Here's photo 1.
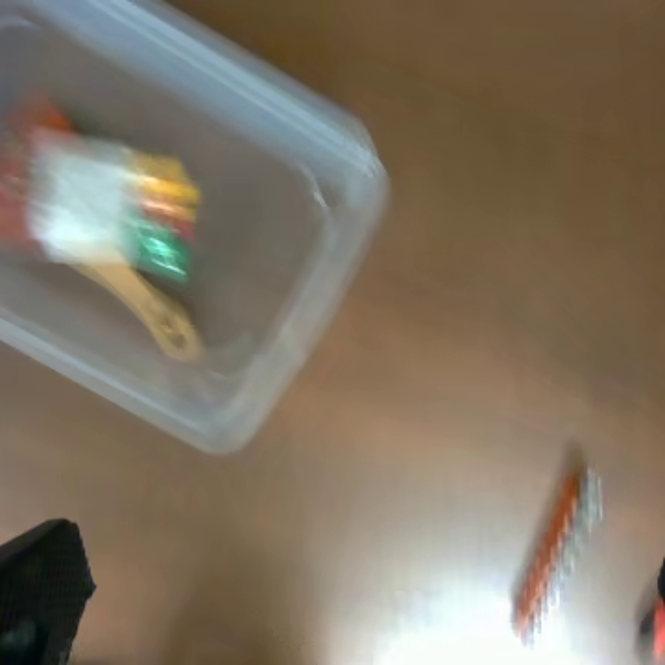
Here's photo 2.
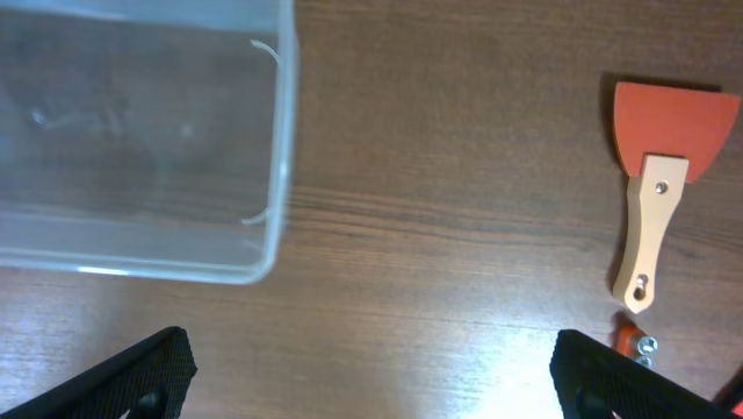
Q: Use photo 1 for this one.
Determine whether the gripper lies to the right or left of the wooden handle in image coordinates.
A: Right
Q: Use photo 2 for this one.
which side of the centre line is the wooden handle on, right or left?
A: Right
